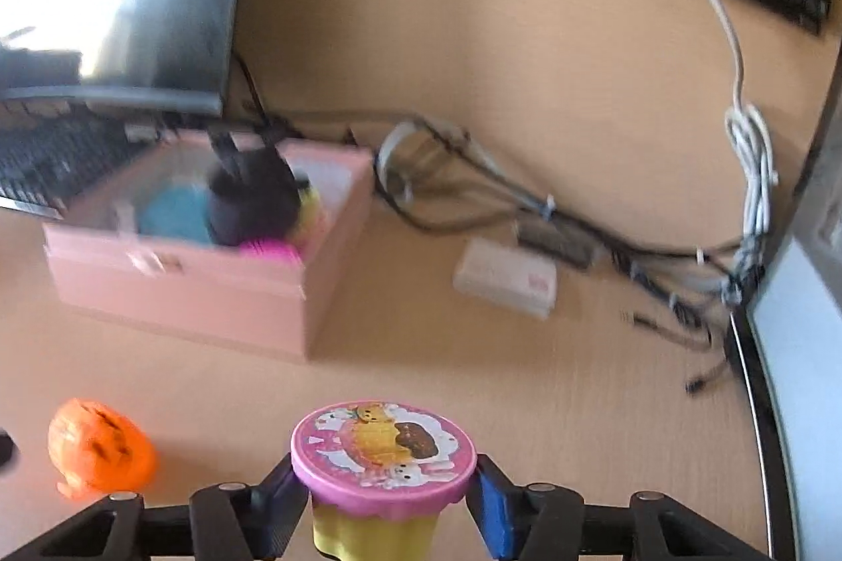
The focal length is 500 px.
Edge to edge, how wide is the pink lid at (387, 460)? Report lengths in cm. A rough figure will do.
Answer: 4
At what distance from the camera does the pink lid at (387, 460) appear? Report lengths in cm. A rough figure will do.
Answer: 12
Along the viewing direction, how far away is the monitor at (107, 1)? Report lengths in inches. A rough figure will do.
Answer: 15
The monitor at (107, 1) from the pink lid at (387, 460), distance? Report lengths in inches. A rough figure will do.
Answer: 23
